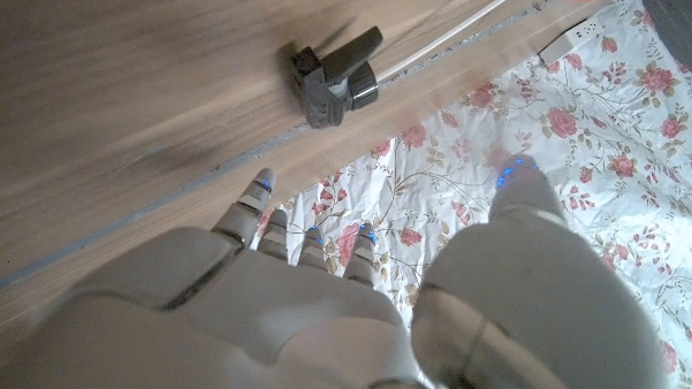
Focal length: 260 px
Between the cap seen at (333,79) and point (624,129), the nearer to the camera turns out to be the cap seen at (333,79).
In camera coordinates, point (128,143) has a depth of 14.2 centimeters.
Of point (256,152) and point (430,88), the more distant from the viewpoint is point (430,88).
From the lens, point (443,151) is about 58.4 centimeters away.
The range from the camera to point (431,60) is 29.9 centimeters.
A string stretched from the cap seen at (333,79) to point (431,60) would measure 18.9 centimeters.
Looking through the camera, point (546,130) is about 62.0 centimeters away.
